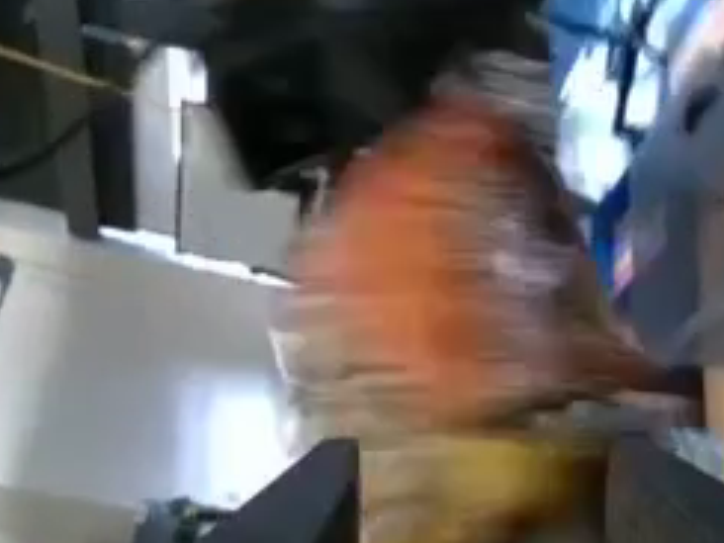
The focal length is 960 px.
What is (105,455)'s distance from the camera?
4.29 m

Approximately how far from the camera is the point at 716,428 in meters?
0.71

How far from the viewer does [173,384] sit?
175.51 inches

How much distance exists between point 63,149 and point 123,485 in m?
1.54

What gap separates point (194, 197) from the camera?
446.8cm

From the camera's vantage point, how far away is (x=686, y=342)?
62.9cm

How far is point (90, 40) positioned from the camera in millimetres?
3984

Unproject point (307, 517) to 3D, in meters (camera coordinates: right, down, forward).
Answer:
(-0.005, 0.021, 0.083)

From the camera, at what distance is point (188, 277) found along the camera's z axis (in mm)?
4704

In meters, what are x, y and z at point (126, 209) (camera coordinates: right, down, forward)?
(-1.119, -0.294, 4.631)

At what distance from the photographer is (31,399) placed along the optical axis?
4.40 meters

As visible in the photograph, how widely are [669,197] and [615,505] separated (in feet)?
2.20

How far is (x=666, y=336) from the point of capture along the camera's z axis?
66.8 centimetres

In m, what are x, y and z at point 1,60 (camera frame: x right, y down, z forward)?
(-1.513, -0.884, 4.117)

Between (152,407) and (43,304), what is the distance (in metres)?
0.76
